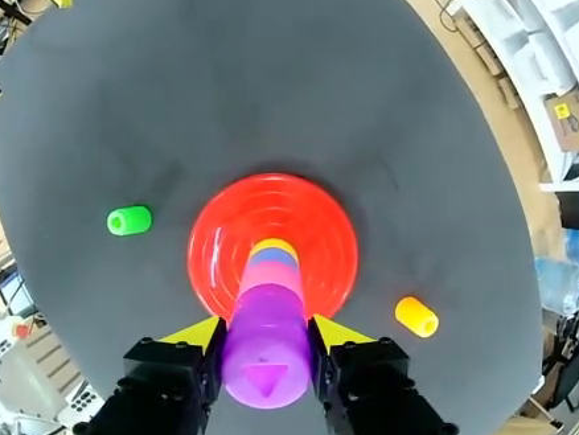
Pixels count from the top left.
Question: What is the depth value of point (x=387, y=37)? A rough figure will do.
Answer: 28 cm

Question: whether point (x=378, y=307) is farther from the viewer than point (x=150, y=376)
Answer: Yes

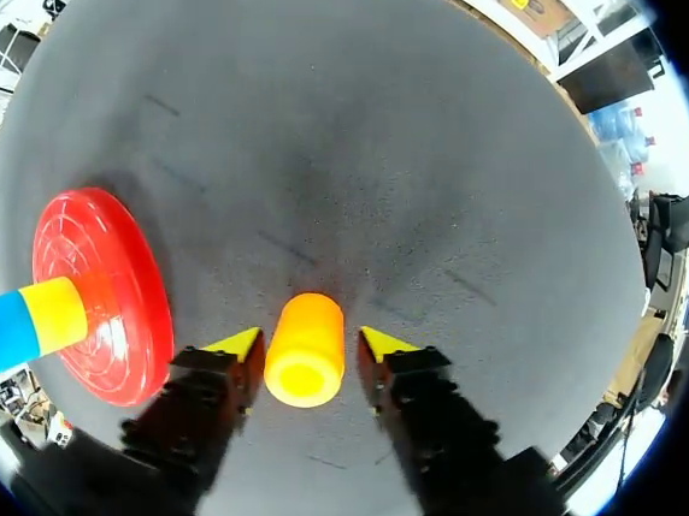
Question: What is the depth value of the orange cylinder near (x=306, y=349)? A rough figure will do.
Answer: 8 cm

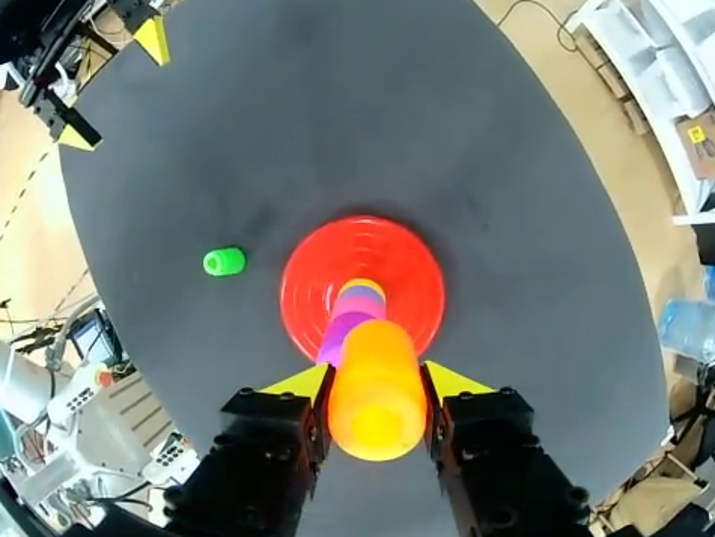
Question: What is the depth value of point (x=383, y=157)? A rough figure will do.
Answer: 33 cm

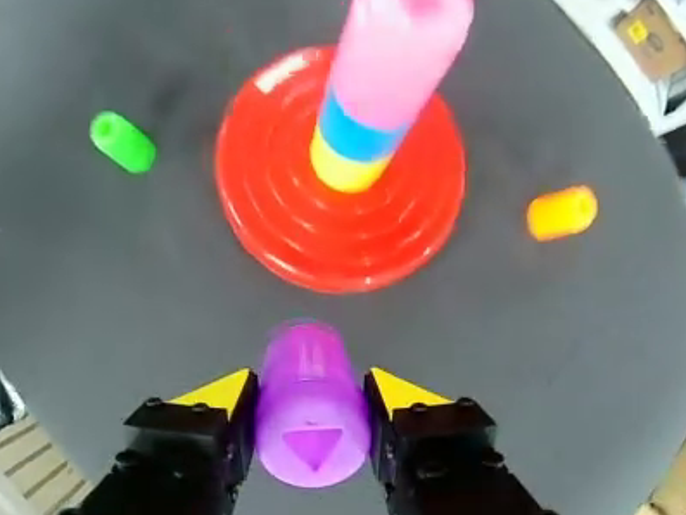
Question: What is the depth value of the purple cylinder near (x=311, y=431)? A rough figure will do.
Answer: 8 cm

